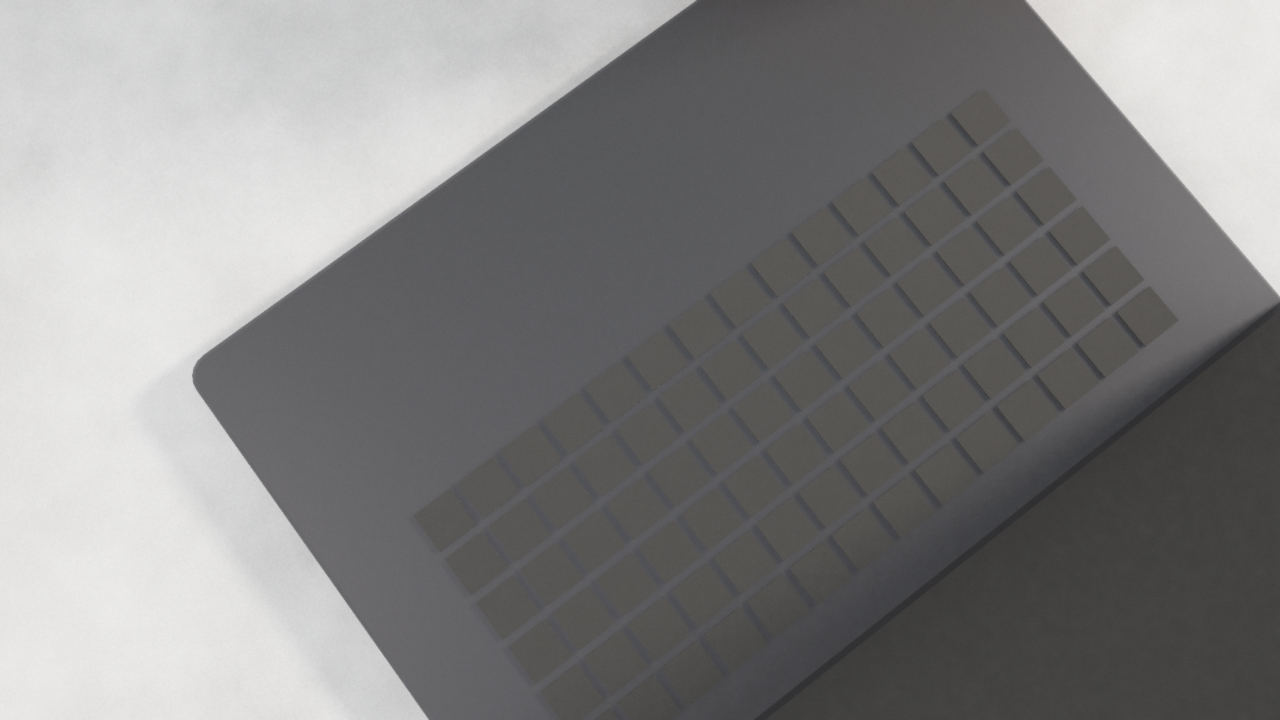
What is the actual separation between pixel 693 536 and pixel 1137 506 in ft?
0.476

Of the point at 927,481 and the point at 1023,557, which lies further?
the point at 927,481

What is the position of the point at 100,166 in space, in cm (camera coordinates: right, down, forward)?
(-20.7, -7.4, 42.6)

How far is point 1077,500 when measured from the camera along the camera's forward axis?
0.367 metres

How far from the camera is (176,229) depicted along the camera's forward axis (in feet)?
1.387

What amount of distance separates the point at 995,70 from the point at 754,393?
15.4 centimetres

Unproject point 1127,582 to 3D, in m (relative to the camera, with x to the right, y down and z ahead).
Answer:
(0.130, 0.059, 0.297)

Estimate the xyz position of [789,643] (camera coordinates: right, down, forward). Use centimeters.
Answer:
(5.2, 9.9, 38.9)

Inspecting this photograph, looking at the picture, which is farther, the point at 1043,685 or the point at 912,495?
the point at 912,495

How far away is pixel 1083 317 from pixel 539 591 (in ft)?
0.721

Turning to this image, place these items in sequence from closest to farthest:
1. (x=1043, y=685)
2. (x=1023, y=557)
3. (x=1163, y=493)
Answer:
1. (x=1043, y=685)
2. (x=1163, y=493)
3. (x=1023, y=557)

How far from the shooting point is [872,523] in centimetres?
39.4

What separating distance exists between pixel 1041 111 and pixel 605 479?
8.39 inches

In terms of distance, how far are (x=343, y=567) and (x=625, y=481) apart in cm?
10.4

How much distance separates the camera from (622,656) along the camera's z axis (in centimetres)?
38.7

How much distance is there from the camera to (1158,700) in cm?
24.2

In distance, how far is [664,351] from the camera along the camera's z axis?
0.403 metres

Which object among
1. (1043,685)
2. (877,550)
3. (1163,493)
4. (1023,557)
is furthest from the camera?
(877,550)

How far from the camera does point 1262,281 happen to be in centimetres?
40.7

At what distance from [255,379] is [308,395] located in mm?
20

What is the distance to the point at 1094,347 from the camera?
1.321 ft

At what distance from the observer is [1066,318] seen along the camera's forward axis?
0.404 meters
